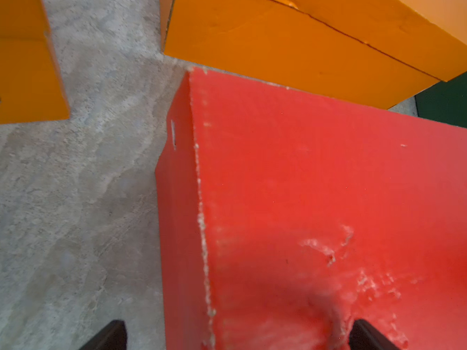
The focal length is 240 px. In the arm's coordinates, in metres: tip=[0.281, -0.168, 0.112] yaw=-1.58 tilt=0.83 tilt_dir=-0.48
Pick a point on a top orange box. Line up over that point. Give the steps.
Top orange box: pixel (358, 41)
Spot straight below the gripper: (240, 328)
Error right in the picture ≈ 0.133 m
Error up in the picture ≈ 0.211 m
Picture right, in the arm's axes = (cos(yaw), sin(yaw)) = (cos(-1.58), sin(-1.58)) = (-0.009, -1.000)
Picture up, in the arm's axes = (-sin(yaw), cos(yaw)) = (1.000, -0.009)
Move = error right · picture right + error up · picture up = 0.133 · (-0.009, -1.000) + 0.211 · (1.000, -0.009) = (0.210, -0.135) m
New position = tip + move = (0.281, -0.168) + (0.210, -0.135) = (0.491, -0.303) m
Distance to move = √(0.210² + (-0.135)²) = 0.250 m
Lined up to begin with (within 0.02 m)? 0.250 ≥ 0.02, so no
